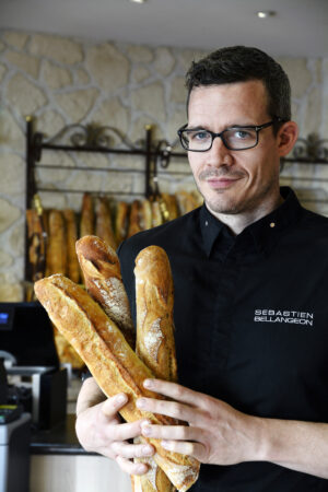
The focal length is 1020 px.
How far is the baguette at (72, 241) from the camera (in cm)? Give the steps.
Edges: (69, 209), (74, 281)
Physical span: about 29.0 cm
Span in pixels = sqrt((74 - 69)^2 + (281 - 209)^2) = 72 px
Distance from the camera = focal length * physical span / span in pixels = 1020 * 29.0 / 72 = 410.8 cm
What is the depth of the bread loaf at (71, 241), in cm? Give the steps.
Edges: (69, 209), (75, 282)
Physical span: about 28.9 cm
Span in pixels = sqrt((75 - 69)^2 + (282 - 209)^2) = 73 px
Distance from the camera = focal length * physical span / span in pixels = 1020 * 28.9 / 73 = 403.8 cm
